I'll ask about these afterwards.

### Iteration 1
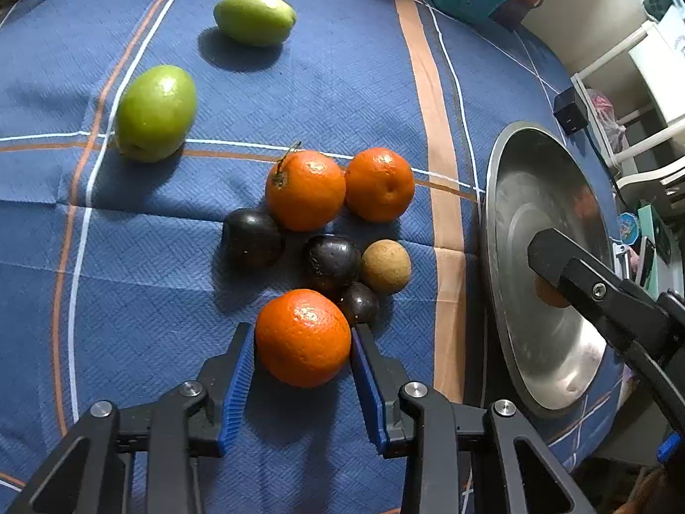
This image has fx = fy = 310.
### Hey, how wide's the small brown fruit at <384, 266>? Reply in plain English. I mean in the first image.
It's about 25 millimeters across.


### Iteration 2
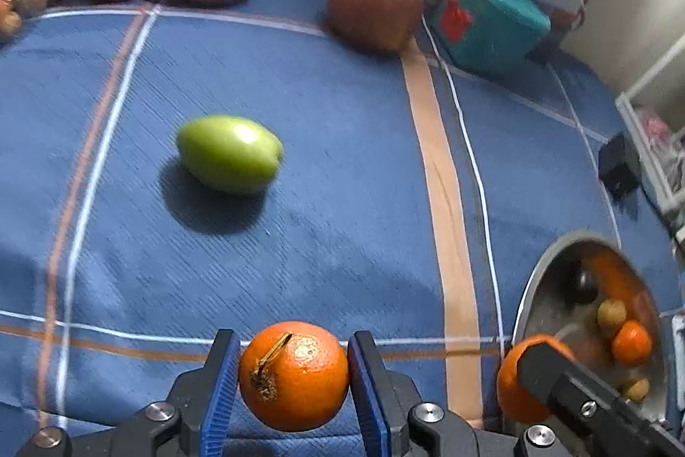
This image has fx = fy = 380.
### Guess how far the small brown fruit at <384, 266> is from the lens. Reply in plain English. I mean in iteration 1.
Around 132 millimeters.

